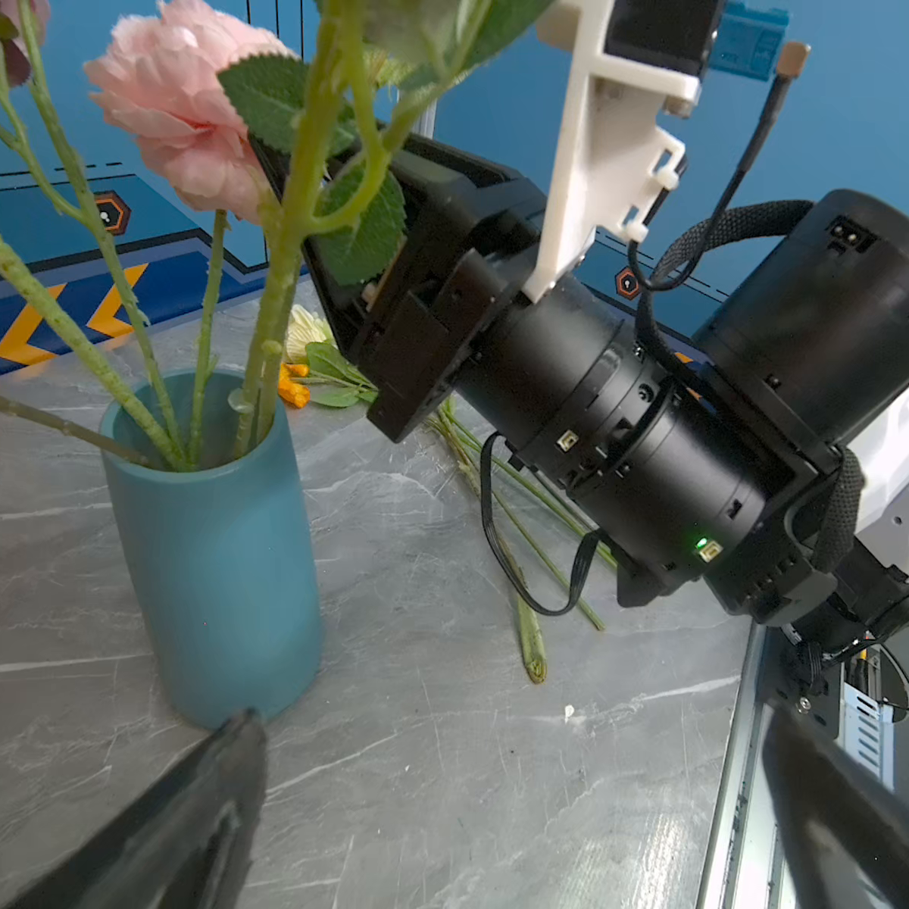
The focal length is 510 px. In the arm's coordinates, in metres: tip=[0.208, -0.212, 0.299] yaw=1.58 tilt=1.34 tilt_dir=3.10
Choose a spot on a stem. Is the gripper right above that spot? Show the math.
Stem: pixel (199, 376)
Going straight down, the gripper lands: below the picture
Gap right in the picture ~ -0.134 m
Gap up in the picture ~ 0.162 m
Picture right, in the arm's axes = (cos(yaw), sin(yaw)) = (cos(1.58), sin(1.58)) = (-0.009, 1.000)
Picture up, in the arm's axes = (-sin(yaw), cos(yaw)) = (-1.000, -0.009)
Move = gap right * picture right + gap up * picture up = -0.134 * (-0.009, 1.000) + 0.162 * (-1.000, -0.009) = (-0.161, -0.135) m
New position = tip + move = (0.208, -0.212) + (-0.161, -0.135) = (0.047, -0.347) m
Distance to move = sqrt((-0.161)**2 + (-0.135)**2) = 0.210 m
Lined up (within 0.02 m)? 0.210 >= 0.02, so no
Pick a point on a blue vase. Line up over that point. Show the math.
Blue vase: pixel (214, 528)
Going straight down, the gripper lands: below the picture
Gap right in the picture ~ -0.109 m
Gap up in the picture ~ 0.110 m
Picture right, in the arm's axes = (cos(yaw), sin(yaw)) = (cos(1.58), sin(1.58)) = (-0.009, 1.000)
Picture up, in the arm's axes = (-sin(yaw), cos(yaw)) = (-1.000, -0.009)
Move = gap right * picture right + gap up * picture up = -0.109 * (-0.009, 1.000) + 0.110 * (-1.000, -0.009) = (-0.109, -0.110) m
New position = tip + move = (0.208, -0.212) + (-0.109, -0.110) = (0.099, -0.322) m
Distance to move = sqrt((-0.109)**2 + (-0.110)**2) = 0.155 m
Lined up before the move (within 0.02 m)? 0.155 >= 0.02, so no
